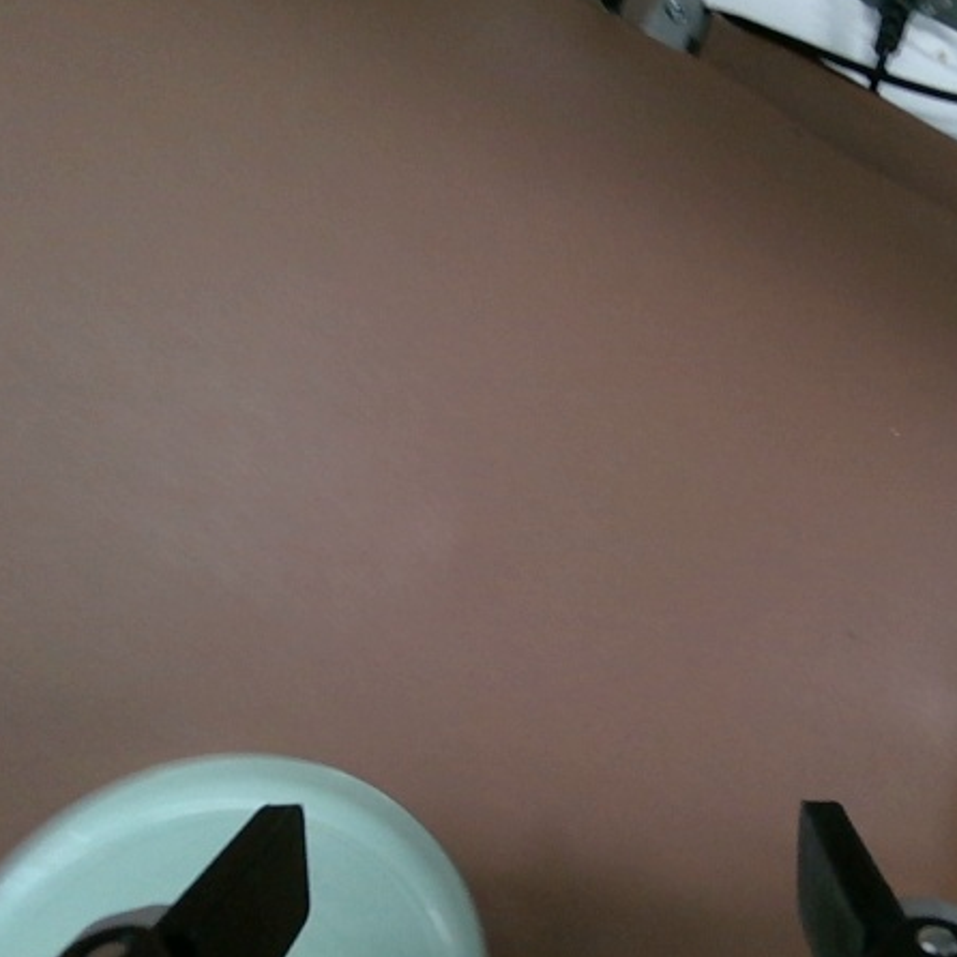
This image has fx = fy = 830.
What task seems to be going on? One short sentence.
The open gripper is over a surface near a round dish, perhaps about to handle it.
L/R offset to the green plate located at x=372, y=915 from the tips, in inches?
2.8 inches left
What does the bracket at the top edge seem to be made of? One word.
Metal
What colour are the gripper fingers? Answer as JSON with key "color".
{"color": "black"}
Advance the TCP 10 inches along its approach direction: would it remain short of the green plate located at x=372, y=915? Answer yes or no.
no
